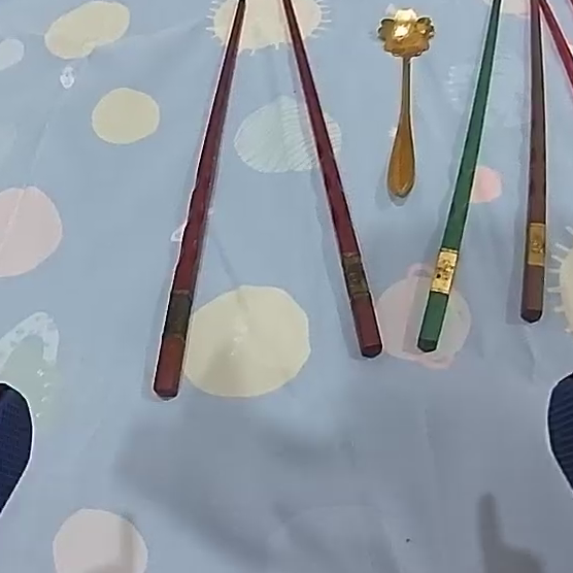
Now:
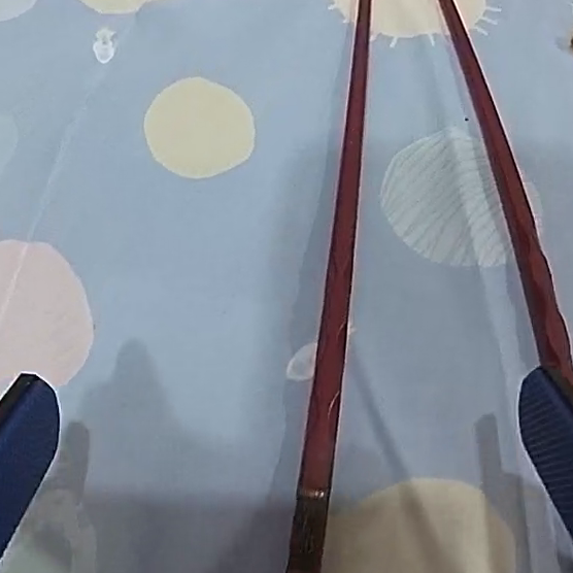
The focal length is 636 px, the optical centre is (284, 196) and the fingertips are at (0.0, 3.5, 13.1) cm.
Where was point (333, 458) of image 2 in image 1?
[196, 278]
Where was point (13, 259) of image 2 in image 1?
[15, 198]
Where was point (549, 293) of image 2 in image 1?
[335, 180]
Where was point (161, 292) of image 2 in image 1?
[101, 205]
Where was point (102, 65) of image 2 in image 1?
[67, 88]
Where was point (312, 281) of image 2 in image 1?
[189, 188]
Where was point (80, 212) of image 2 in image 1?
[54, 171]
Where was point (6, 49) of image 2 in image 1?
[4, 87]
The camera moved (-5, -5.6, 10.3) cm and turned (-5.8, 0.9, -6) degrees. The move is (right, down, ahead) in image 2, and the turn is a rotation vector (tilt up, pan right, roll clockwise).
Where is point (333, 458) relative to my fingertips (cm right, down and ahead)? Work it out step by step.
In image 1: (196, 278)
Lens distortion: noticeable, but triangulation still works here
Corrected for the turn = (196, 278) rotated by (5.8, -0.9, 6) degrees = (182, 203)
Parallax in y = 203 - 458 = -255 px
Pixels from centre = 203 - 196 = 7 px
Depth = (focal length * move down - pixels from centre * move ahead) / parallax = (636 * (-5.6) - 7 * 10.3) / (-255) = (-3561.6 - 72.1) / (-255) = -3633.7 / (-255) = 14.2 cm
Right of the camera: about 1.2 cm
Down from the camera: about 6.3 cm
Offset = (right, down, depth) - fingertips = (1.2, 6.3, 14.2) - (0.0, 3.5, 13.1) = (1.2, 2.8, 1.1) cm
Is that point where the fingertips would close? no
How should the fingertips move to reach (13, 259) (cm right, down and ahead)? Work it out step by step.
In image 1: (15, 198)
Lens distortion: noticeable, but triangulation still works here
Corrected for the turn = (15, 198) rotated by (5.8, -0.9, 6) degrees = (6, 104)
Parallax in y = 104 - 259 = -155 px
Pixels from centre = 104 - 196 = -92 px
Depth = (focal length * move down - pixels from centre * move ahead) / parallax = (636 * (-5.6) - (-92) * 10.3) / (-155) = (-3561.6 - (-947.6)) / (-155) = -2614 / (-155) = 16.9 cm
Right of the camera: about -7.7 cm
Down from the camera: about 1.8 cm
Offset = (right, down, depth) - fingertips = (-7.7, 1.8, 16.9) - (0.0, 3.5, 13.1) = (-7.7, -1.7, 3.8) cm
Is that point where the fingertips would close? no
